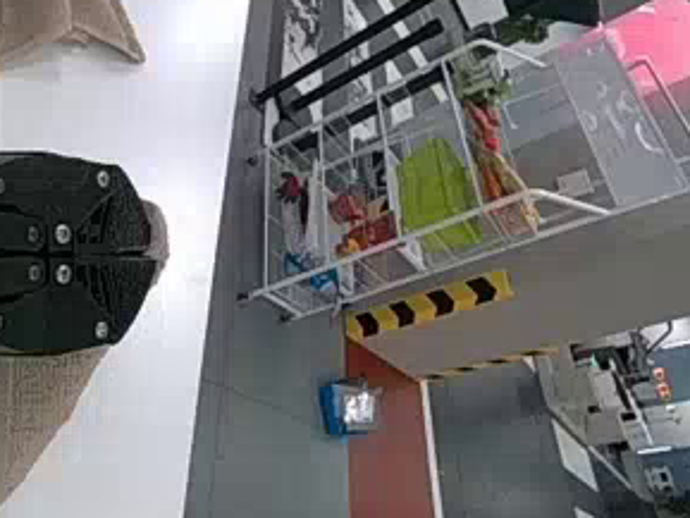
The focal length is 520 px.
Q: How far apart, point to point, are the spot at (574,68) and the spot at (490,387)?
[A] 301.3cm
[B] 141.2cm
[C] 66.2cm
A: [A]
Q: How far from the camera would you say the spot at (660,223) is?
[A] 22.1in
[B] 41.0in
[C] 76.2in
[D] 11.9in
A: [C]
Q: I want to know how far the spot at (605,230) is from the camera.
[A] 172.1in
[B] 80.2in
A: [B]
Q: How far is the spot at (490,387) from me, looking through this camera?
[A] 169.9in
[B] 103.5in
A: [A]
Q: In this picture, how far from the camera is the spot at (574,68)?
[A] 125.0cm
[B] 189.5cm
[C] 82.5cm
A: [B]
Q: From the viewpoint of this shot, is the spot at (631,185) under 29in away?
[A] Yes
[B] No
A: [B]
